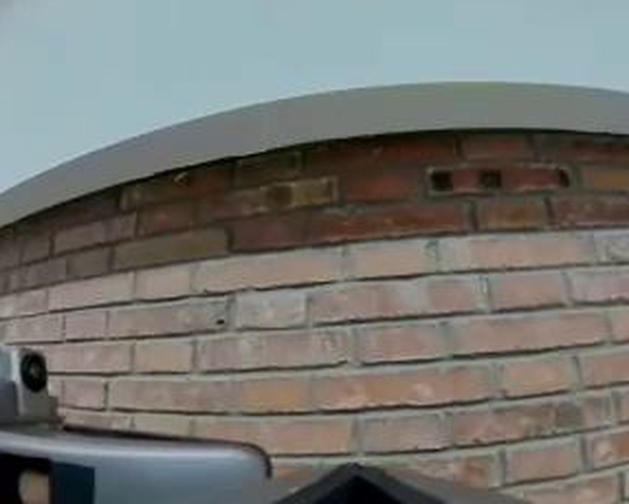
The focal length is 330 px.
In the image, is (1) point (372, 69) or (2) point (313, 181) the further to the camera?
(2) point (313, 181)

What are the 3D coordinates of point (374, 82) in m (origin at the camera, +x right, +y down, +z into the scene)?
(0.064, -0.198, 0.370)

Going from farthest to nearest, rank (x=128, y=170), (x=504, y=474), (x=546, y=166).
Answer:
(x=128, y=170), (x=546, y=166), (x=504, y=474)

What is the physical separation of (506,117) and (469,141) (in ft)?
0.255

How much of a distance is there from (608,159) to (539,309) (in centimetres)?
28.8

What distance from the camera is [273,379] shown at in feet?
1.406

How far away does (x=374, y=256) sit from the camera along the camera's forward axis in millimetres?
449

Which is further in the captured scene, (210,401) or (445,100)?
(210,401)

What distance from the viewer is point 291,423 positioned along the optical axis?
15.93 inches

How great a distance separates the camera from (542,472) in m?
0.303

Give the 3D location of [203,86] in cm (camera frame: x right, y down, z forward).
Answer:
(-14.9, -21.8, 42.8)

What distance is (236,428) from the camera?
420 mm

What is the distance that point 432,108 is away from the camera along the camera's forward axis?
15.60 inches

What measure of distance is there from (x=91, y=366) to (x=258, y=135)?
0.463m

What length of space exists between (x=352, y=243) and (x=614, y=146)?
0.466m

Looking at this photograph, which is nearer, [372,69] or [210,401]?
[372,69]

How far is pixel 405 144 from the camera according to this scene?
1.610 ft

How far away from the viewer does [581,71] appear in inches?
12.59

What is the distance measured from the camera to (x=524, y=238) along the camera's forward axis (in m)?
0.406

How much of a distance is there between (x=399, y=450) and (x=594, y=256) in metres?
0.388

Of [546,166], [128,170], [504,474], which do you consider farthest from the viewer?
[128,170]

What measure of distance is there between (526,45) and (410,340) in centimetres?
41.5

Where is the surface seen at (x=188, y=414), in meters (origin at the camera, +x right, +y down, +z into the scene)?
(-0.191, 0.229, 0.443)
